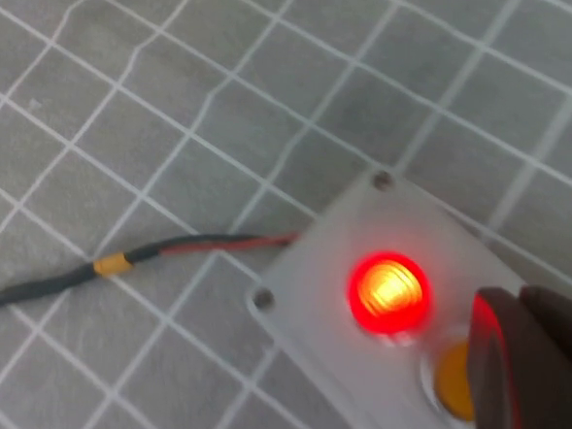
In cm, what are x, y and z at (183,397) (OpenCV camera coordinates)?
(-4.7, 8.3, 26.6)

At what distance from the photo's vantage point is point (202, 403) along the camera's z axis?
264mm

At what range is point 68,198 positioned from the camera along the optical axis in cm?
30.6

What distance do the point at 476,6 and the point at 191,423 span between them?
0.814 feet

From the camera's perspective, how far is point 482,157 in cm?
27.9

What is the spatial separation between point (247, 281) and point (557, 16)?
204 mm

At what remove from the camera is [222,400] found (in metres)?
0.263

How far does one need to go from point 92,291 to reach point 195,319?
2.14 inches

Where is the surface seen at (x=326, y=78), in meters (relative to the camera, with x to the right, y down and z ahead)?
(0.021, -0.071, 0.305)

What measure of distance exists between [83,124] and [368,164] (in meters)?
0.154

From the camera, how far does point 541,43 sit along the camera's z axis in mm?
293

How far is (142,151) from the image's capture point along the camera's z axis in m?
0.307

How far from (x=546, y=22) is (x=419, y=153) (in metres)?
0.095

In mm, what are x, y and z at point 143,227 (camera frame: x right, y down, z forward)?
(-71, 7, 294)

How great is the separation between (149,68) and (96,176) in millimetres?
66

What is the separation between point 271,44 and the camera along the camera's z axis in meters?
0.316

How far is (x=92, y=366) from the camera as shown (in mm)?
276

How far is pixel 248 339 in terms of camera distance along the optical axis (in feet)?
0.881
